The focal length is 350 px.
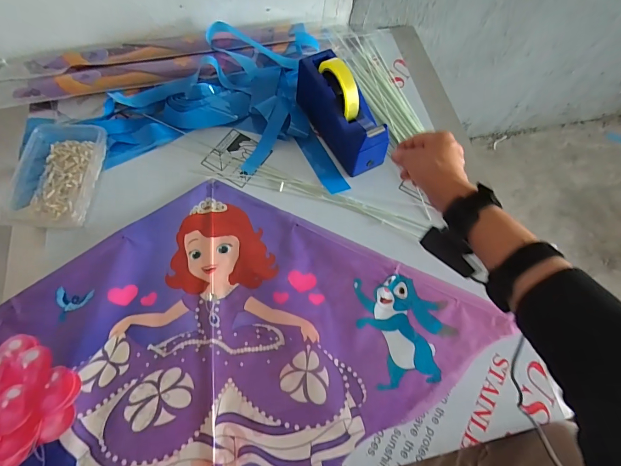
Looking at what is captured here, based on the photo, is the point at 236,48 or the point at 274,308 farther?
the point at 236,48

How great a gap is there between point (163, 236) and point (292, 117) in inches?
11.71

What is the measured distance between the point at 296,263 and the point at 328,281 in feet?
0.18

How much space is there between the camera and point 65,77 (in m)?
0.65

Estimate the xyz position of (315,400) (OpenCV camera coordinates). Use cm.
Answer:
(0.7, 22.1, 46.9)

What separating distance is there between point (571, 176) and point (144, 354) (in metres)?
1.39

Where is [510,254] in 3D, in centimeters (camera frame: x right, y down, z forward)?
(17.8, 1.9, 31.5)

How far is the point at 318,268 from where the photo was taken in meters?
0.55

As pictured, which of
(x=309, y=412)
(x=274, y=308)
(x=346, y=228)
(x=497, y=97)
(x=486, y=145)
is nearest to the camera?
(x=309, y=412)

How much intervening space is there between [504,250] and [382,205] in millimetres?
290

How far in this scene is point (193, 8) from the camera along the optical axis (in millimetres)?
664

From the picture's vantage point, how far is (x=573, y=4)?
33.51 inches

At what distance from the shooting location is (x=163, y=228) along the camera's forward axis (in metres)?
0.56

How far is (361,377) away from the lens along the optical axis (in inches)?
19.07

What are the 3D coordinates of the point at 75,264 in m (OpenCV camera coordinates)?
(-0.348, 0.046, 0.524)

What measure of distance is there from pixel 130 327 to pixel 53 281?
136 millimetres

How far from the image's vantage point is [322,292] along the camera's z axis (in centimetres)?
53.2

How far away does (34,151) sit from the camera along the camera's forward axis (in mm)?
568

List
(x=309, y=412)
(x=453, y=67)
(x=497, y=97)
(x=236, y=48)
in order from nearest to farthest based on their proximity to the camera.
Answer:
(x=309, y=412)
(x=236, y=48)
(x=453, y=67)
(x=497, y=97)

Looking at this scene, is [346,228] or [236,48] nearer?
[346,228]

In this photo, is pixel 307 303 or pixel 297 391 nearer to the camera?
pixel 297 391

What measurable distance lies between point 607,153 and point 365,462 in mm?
1391

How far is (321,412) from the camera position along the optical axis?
1.522 feet
